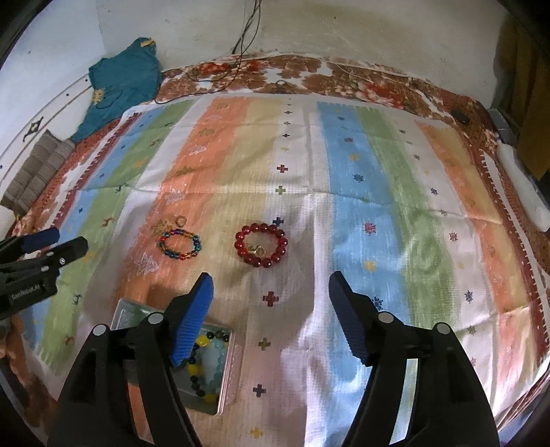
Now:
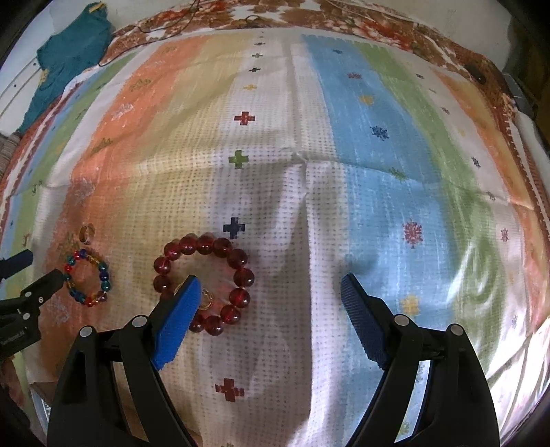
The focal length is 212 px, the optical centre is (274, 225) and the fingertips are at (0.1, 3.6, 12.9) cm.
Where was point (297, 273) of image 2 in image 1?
[308, 242]
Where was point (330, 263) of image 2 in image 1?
[323, 238]
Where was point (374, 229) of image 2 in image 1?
[347, 224]
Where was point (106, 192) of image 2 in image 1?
[195, 198]
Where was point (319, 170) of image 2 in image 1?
[320, 197]
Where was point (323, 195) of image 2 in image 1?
[322, 208]
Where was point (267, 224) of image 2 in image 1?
[294, 220]
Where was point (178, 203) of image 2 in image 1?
[248, 208]
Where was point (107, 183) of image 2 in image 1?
[195, 194]
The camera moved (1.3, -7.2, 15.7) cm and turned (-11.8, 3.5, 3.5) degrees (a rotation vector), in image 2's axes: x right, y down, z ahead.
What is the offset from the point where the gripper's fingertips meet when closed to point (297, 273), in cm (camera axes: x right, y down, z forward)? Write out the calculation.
In image 1: (308, 242)
Lens distortion: small
With the camera's turn undone = (308, 242) rotated by (11.8, -3.5, -3.5) degrees = (295, 196)
Disparity in y = 196 - 273 = -77 px
Pixels from centre = 196 - 225 = -29 px
Depth = (focal length · move down - pixels from centre · move ahead) / disparity = (212 · (-7.2) - (-29) · 15.7) / (-77) = (-1526.4 - (-455.3)) / (-77) = -1071.1 / (-77) = 13.9 cm
Right of the camera = (x - centre x) · depth / focal length = (297 - 274) · 13.9 / 212 = 1.5 cm
Down from the camera = (y - centre y) · depth / focal length = (273 - 225) · 13.9 / 212 = 3.1 cm
From the fingertips = (right, down, depth) - fingertips = (1.5, 3.1, 13.9) - (0.1, 3.6, 12.9) = (1.4, -0.5, 1.0) cm
Would the fingertips close on that exact spot? maybe
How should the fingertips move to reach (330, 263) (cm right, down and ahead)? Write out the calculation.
In image 1: (323, 238)
Lens distortion: small
With the camera's turn undone = (323, 238) rotated by (11.8, -3.5, -3.5) degrees = (309, 192)
Disparity in y = 192 - 263 = -71 px
Pixels from centre = 192 - 225 = -33 px
Depth = (focal length · move down - pixels from centre · move ahead) / disparity = (212 · (-7.2) - (-33) · 15.7) / (-71) = (-1526.4 - (-518.1)) / (-71) = -1008.3 / (-71) = 14.2 cm
Right of the camera ≈ 3.9 cm
Down from the camera ≈ 2.7 cm
From the fingertips = (right, down, depth) - fingertips = (3.9, 2.7, 14.2) - (0.1, 3.6, 12.9) = (3.8, -0.9, 1.3) cm
Would the fingertips close on that exact spot? maybe
